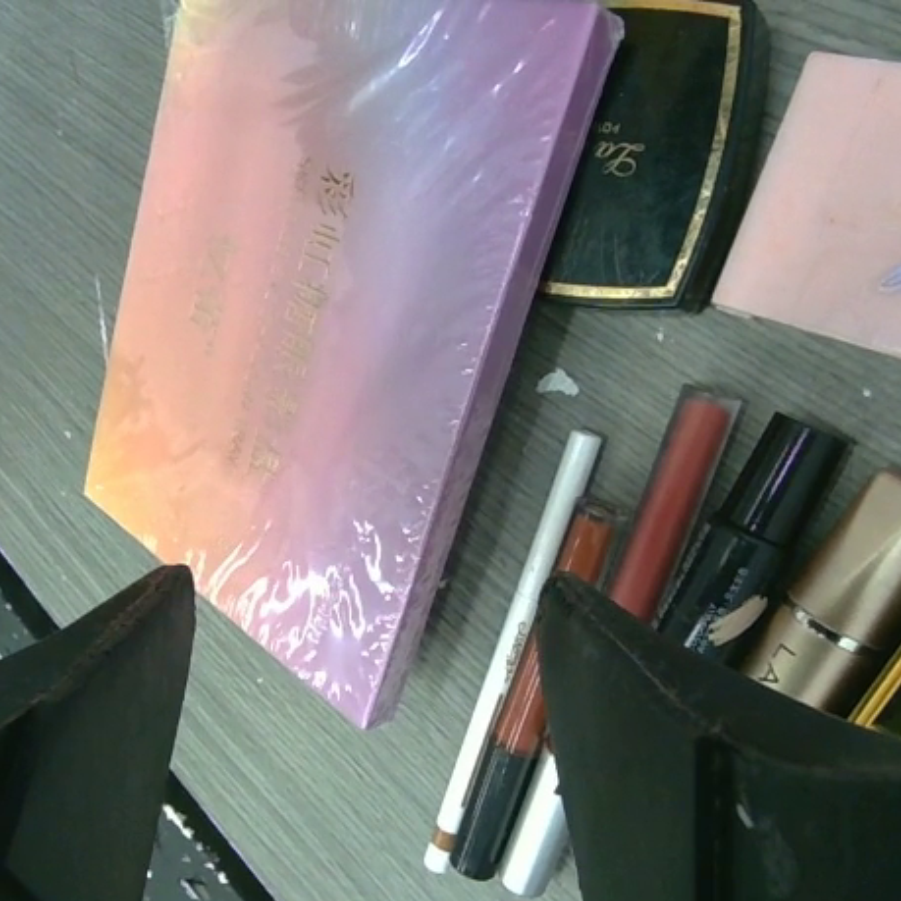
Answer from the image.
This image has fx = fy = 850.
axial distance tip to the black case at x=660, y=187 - 77 mm
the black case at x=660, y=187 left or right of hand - Right
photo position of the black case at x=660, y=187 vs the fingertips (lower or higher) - Higher
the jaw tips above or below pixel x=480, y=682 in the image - Above
